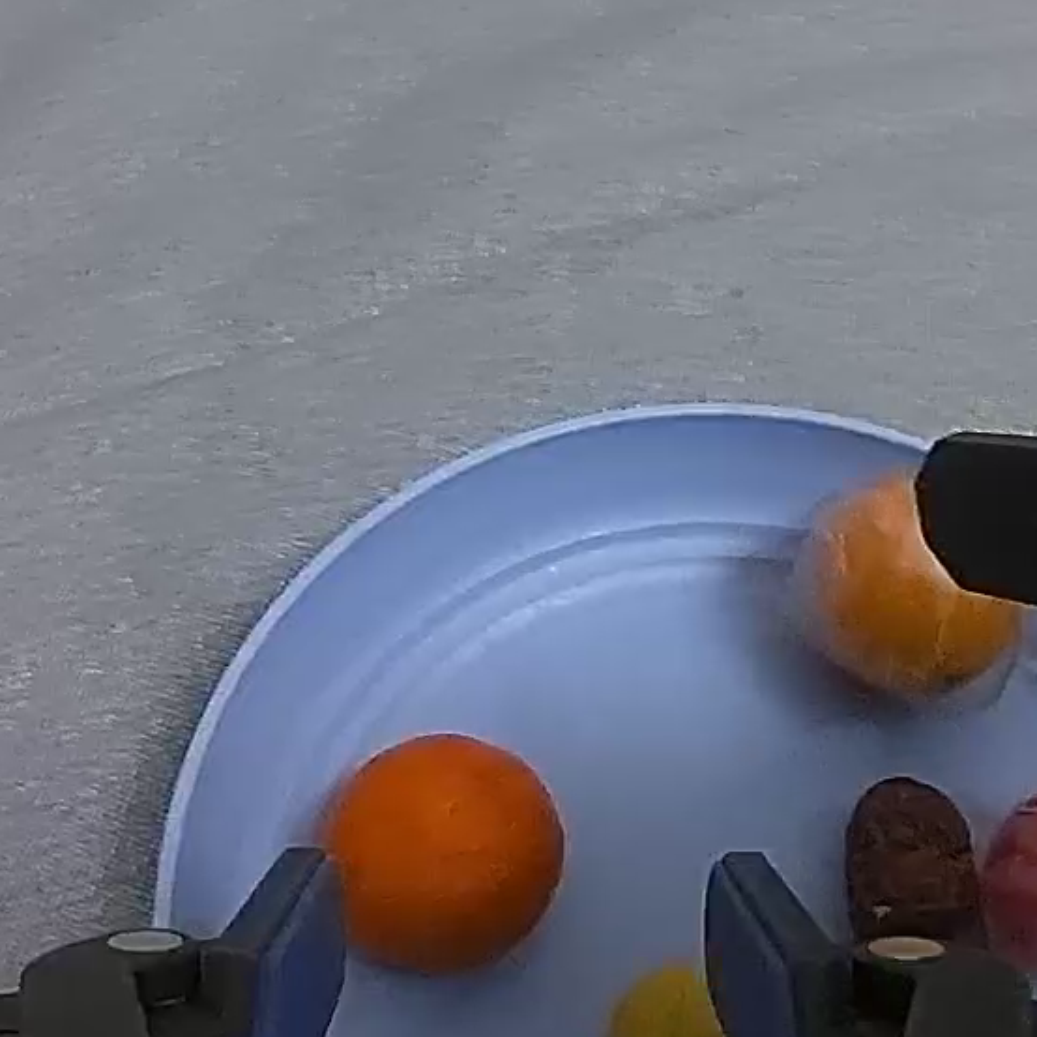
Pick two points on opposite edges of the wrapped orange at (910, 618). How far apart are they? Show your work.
True size ≈ 4.1 cm
Edges: (825, 507), (963, 686)
Size in pixels = sqrt((963 - 825)^2 + (686 - 507)^2) = 226 px
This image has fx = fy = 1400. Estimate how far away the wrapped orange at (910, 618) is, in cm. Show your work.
Depth = focal length * true size / size in pixels = 1400 * 4.1 / 226 = 25.4 cm
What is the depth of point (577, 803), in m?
0.238
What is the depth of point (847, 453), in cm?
26.3
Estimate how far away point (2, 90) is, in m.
0.325
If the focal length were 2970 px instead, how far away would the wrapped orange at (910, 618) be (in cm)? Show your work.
Depth = focal length * true size / size in pixels = 2970 * 4.1 / 226 = 53.9 cm
